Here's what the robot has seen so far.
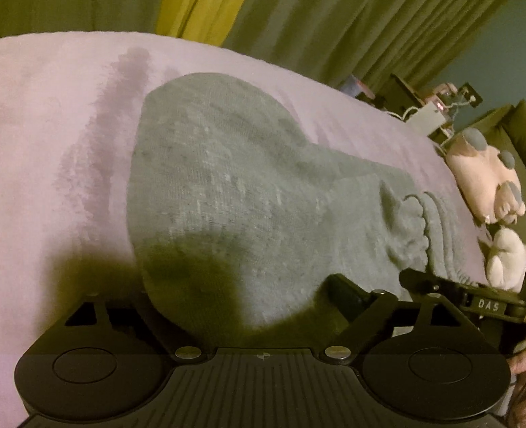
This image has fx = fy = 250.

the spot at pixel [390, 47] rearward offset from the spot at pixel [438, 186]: 22.4 in
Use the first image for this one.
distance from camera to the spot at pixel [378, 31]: 37.3 in
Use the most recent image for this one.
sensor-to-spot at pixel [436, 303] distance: 2.8 in
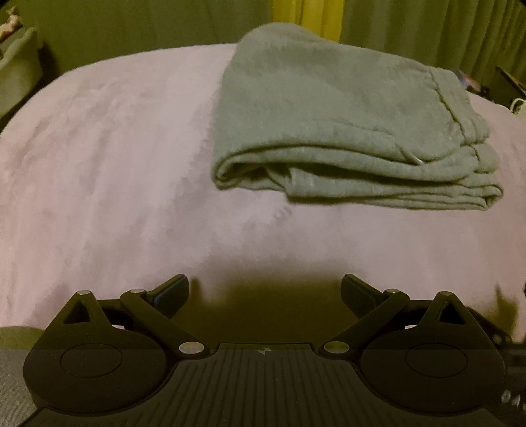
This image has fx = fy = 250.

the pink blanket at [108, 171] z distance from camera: 8.1 in
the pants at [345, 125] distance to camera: 6.2 in
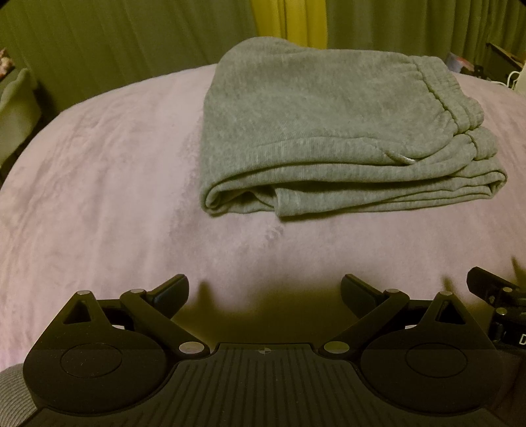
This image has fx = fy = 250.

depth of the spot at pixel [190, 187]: 8.7 in
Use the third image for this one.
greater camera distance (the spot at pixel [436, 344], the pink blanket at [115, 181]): The pink blanket at [115, 181]
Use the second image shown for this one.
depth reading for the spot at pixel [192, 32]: 33.3 in
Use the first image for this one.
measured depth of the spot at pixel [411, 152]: 20.0 in
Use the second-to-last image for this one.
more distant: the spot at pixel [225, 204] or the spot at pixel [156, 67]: The spot at pixel [156, 67]
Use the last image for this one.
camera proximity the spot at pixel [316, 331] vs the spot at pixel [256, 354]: The spot at pixel [256, 354]
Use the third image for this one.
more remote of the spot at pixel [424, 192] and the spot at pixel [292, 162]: The spot at pixel [424, 192]
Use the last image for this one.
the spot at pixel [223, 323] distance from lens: 6.3 in
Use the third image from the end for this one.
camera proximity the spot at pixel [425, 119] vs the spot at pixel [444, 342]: The spot at pixel [444, 342]
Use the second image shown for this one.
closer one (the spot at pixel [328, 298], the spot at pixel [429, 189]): The spot at pixel [328, 298]
